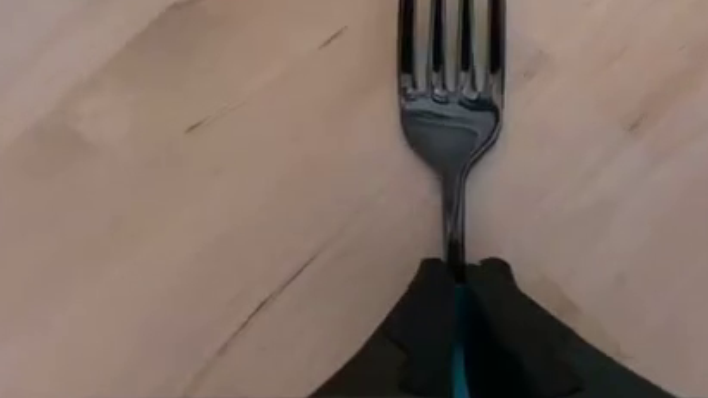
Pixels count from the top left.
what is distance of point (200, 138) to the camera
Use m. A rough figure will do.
Approximately 0.11 m

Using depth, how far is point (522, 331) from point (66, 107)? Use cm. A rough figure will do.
Approximately 9 cm

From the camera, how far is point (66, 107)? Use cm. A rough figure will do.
Approximately 11 cm

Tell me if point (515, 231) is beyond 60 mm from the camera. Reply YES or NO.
YES

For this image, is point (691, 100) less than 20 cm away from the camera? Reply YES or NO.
YES

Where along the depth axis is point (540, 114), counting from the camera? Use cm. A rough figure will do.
Approximately 10 cm

